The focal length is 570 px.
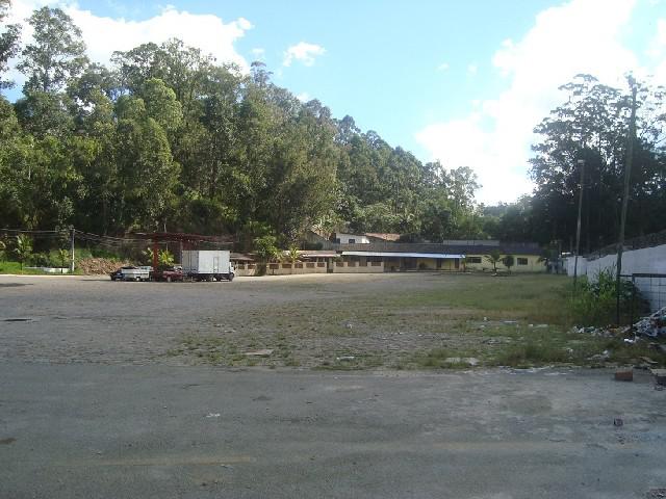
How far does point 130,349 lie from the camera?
11.2 meters

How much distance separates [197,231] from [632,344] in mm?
55857

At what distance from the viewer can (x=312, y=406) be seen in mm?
6520

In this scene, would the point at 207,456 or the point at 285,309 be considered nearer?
the point at 207,456

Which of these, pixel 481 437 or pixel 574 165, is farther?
pixel 574 165

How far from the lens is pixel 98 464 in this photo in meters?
4.67

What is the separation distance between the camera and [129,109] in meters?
52.9

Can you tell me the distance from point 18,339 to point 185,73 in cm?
5788

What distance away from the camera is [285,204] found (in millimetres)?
64688

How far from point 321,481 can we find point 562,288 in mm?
31768

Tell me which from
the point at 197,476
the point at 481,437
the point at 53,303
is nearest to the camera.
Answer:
the point at 197,476

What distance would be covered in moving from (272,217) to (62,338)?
173ft

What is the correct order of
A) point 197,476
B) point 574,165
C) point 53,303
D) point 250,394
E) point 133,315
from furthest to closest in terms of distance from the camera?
point 574,165
point 53,303
point 133,315
point 250,394
point 197,476

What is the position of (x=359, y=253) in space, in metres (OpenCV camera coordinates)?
(3.70, 0.51, 79.62)

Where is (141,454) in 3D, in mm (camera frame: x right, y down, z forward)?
(-1642, 1758, 4891)

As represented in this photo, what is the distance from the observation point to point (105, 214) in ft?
176

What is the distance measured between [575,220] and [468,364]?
57.3m

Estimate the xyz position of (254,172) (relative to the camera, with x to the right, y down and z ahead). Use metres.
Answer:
(-8.64, -8.52, 62.84)

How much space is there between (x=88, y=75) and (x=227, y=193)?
17.9m

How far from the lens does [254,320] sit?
1714 cm

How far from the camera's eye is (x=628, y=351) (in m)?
9.92

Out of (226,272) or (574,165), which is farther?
(574,165)

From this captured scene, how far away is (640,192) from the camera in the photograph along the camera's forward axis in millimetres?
55594
